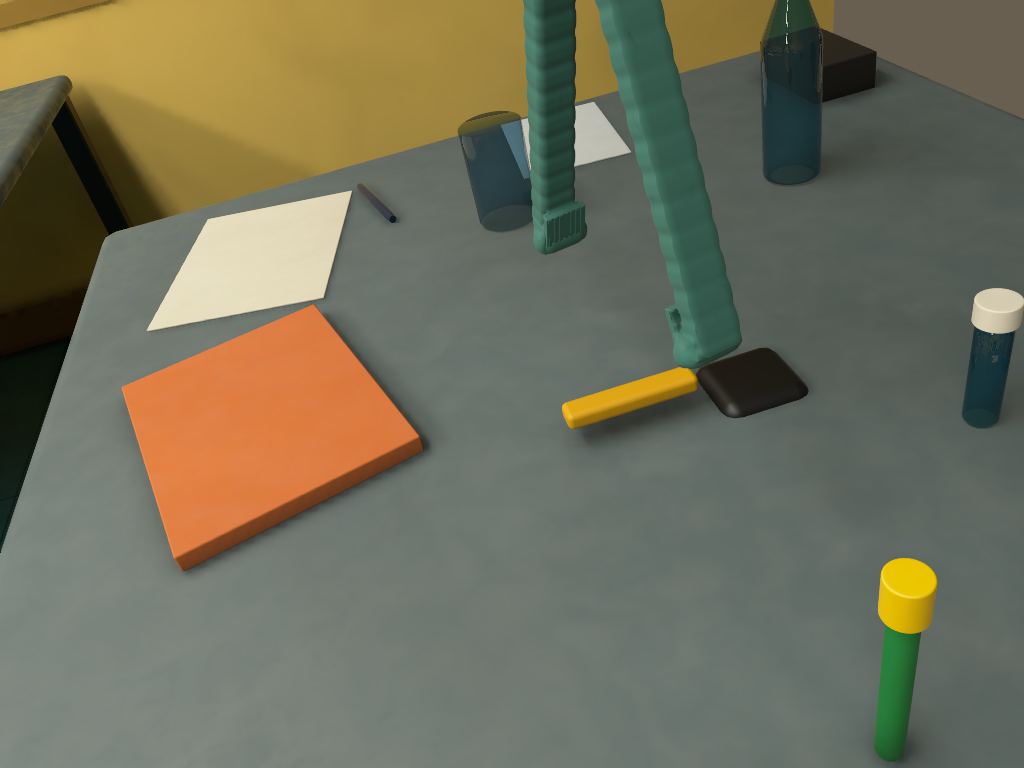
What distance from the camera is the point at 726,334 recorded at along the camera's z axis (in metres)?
0.58

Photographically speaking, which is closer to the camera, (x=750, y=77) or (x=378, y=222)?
(x=378, y=222)

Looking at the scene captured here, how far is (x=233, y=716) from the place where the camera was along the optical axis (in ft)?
1.92

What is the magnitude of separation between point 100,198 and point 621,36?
2248 mm

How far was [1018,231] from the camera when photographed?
0.86m

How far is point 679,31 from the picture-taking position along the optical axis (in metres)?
2.66

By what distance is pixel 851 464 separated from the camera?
65.8 cm

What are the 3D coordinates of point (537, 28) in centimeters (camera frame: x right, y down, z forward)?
(1.8, -24.5, 60.5)

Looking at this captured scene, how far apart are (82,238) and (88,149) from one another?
0.34 meters

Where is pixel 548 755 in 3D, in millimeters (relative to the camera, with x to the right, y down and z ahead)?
(22, 221, 520)

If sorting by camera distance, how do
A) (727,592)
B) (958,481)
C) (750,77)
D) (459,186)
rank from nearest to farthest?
(727,592), (958,481), (459,186), (750,77)

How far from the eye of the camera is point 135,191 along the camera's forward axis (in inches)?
99.75

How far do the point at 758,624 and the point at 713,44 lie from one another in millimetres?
2501

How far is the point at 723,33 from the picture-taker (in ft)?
8.84

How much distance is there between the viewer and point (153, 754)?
0.57m

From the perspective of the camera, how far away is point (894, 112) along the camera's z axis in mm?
1129

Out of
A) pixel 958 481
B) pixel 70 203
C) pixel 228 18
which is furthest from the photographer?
pixel 70 203

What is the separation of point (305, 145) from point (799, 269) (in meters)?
2.01

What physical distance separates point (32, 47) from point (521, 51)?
1313 mm

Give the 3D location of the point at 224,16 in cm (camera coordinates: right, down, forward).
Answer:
(-76.8, -98.2, 234.0)

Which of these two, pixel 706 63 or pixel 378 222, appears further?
pixel 706 63

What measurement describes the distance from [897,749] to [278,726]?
1.229 ft
